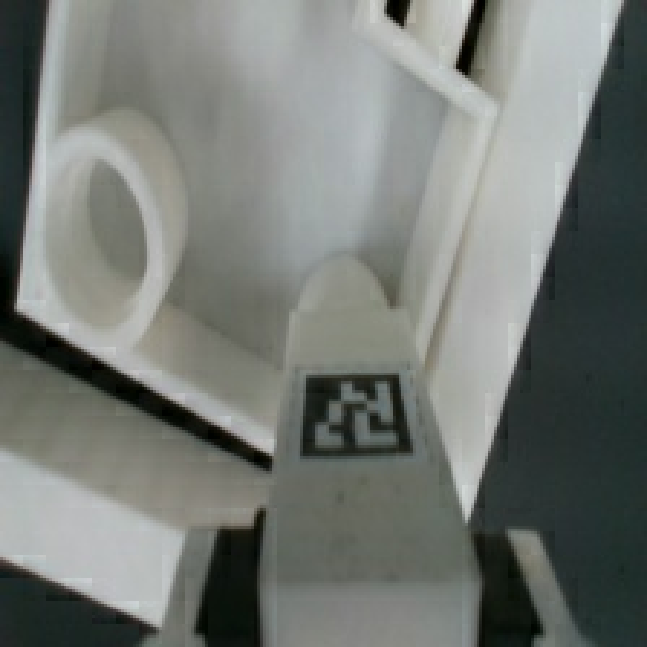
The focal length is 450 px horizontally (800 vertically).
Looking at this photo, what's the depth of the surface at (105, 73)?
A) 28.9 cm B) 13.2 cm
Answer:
B) 13.2 cm
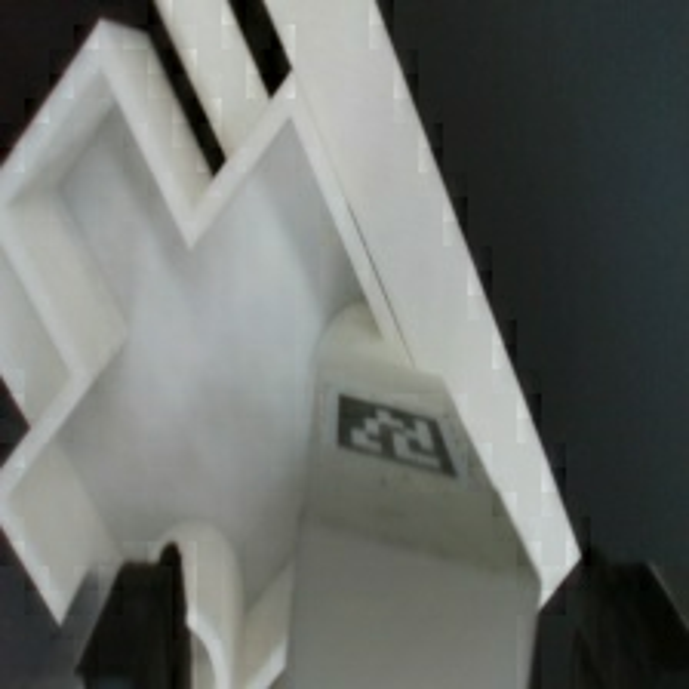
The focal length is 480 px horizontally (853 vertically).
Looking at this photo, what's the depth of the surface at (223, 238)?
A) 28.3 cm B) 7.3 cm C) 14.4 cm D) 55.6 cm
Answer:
C) 14.4 cm
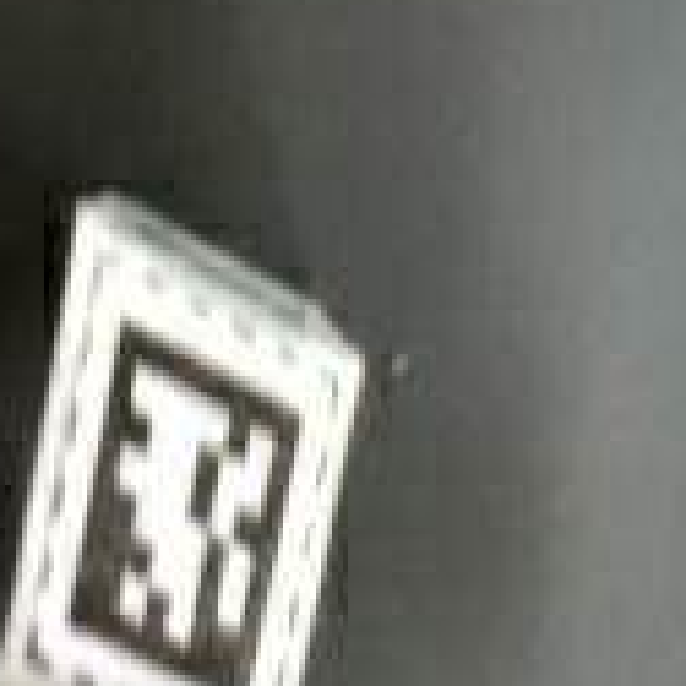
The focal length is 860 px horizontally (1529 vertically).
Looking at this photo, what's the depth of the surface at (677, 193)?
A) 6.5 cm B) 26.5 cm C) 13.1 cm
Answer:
C) 13.1 cm
